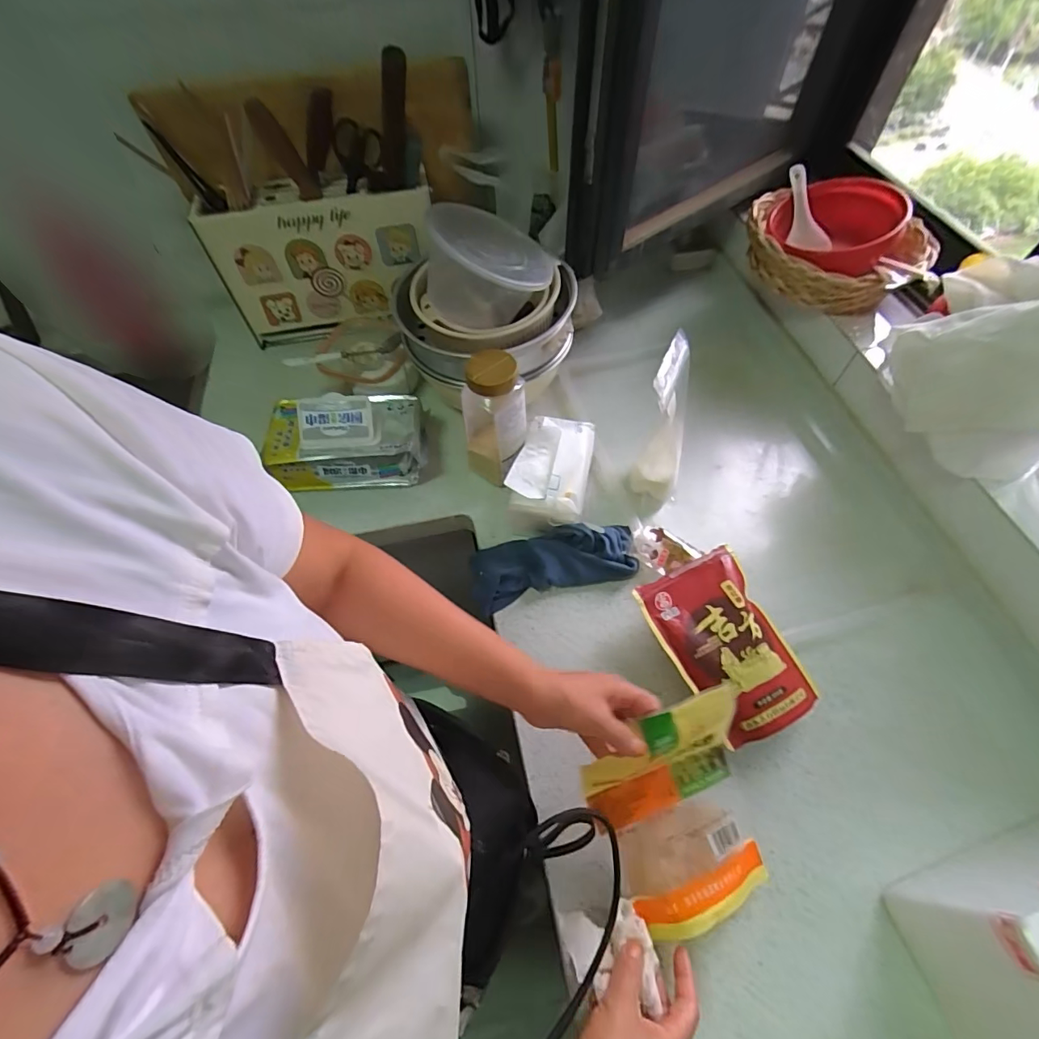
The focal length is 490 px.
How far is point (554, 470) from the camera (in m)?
0.63
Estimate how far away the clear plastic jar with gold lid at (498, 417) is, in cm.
66.4
